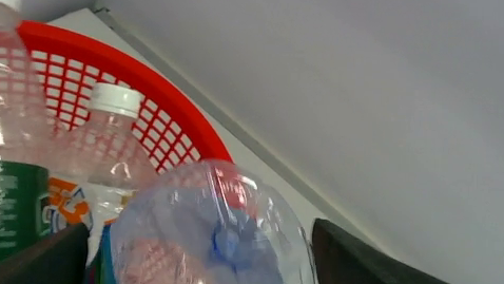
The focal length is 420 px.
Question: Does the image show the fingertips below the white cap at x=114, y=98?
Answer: yes

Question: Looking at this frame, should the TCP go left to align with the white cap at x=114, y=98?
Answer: yes

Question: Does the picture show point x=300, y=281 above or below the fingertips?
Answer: below

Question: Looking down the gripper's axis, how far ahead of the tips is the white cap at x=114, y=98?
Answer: 4.5 in

